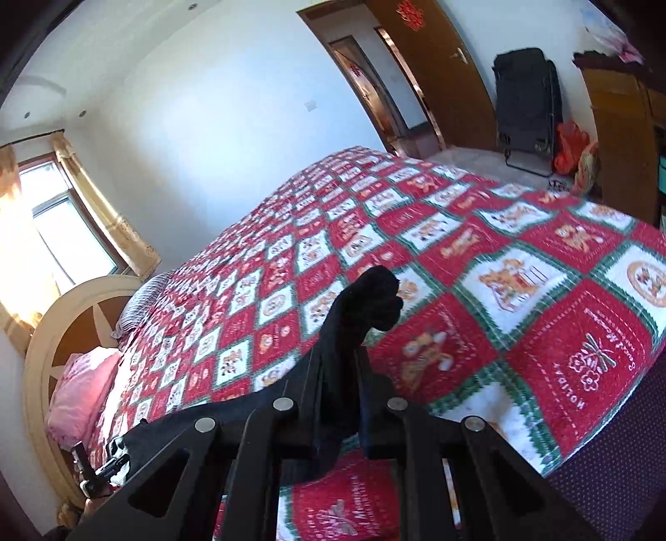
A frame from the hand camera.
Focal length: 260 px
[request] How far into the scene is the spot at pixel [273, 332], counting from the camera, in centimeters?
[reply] roughly 40.2 cm
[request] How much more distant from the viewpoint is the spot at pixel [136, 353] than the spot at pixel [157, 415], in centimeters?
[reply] roughly 38.7 cm
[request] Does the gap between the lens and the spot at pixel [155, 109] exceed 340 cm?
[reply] no
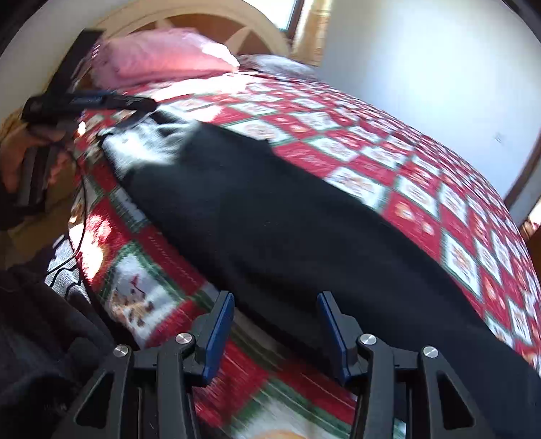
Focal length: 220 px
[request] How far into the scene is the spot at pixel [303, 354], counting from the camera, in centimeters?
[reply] roughly 11.8 cm
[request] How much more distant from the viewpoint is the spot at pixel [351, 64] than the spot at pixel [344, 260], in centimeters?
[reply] roughly 163.9 cm
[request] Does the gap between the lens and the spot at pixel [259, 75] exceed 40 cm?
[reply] yes
